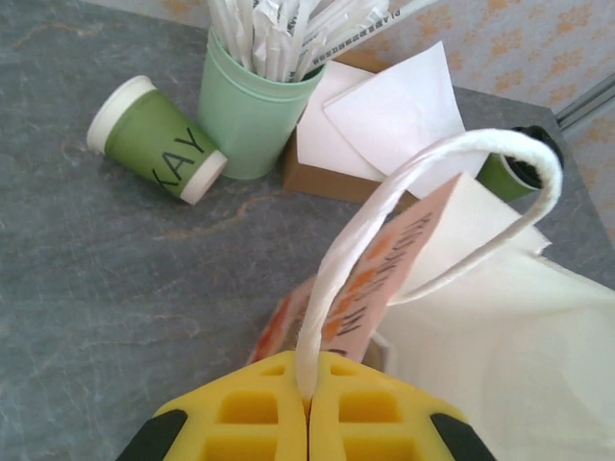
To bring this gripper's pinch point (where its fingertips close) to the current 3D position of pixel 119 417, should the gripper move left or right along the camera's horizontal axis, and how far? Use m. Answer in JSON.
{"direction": "left", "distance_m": 0.154}

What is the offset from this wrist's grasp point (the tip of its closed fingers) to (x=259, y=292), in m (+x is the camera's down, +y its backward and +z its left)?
(0.029, -0.304, 0.046)

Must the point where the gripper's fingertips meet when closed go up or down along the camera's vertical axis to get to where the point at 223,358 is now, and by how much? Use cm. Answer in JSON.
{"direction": "down", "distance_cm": 8.7}

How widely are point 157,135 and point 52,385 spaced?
229 millimetres

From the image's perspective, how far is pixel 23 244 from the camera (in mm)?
338

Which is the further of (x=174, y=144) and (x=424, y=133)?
(x=424, y=133)

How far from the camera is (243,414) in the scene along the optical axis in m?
0.074

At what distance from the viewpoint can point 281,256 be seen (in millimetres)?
423

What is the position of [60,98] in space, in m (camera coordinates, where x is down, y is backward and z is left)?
(-0.144, -0.404, 0.262)

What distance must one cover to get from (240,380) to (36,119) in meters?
0.433

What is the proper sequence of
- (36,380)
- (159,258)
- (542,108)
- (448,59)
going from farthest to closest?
(542,108) → (448,59) → (159,258) → (36,380)

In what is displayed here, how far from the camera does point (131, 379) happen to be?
0.326 m

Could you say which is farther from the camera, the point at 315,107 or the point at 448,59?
the point at 448,59

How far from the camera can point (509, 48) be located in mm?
614

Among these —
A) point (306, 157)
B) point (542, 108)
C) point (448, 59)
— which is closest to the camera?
point (306, 157)

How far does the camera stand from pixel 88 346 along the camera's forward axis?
325mm

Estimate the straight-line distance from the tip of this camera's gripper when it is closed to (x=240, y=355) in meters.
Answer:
0.292

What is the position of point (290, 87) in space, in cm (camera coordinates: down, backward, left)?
(-12.2, -32.0, 1.0)

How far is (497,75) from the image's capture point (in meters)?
0.667

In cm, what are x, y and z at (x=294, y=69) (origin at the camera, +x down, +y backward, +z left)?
(-13.6, -31.6, 0.7)

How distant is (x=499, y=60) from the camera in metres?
0.636

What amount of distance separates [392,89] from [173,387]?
1.475 ft

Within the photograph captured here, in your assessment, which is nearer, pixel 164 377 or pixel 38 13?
pixel 164 377

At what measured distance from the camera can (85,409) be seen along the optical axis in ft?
1.004

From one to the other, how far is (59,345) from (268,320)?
0.185 meters

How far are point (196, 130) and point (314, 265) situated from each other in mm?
192

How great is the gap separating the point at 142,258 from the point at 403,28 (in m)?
0.485
